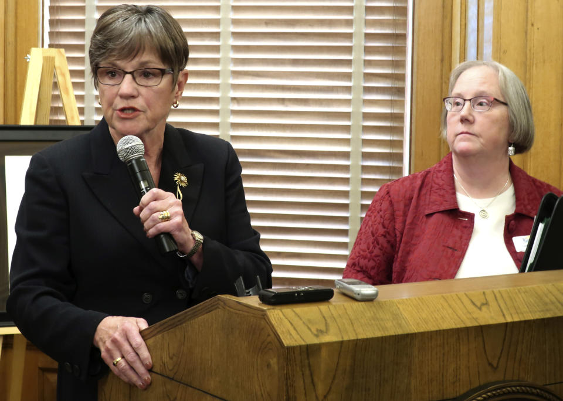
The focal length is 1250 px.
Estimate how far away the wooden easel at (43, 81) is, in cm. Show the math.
Opposite edges: (47, 47), (47, 124)
True size: about 31.8 cm
Size in the image = 124 - 47 = 77 px
Distance from the camera = focal length * true size / size in the image = 1250 * 31.8 / 77 = 516.2 cm
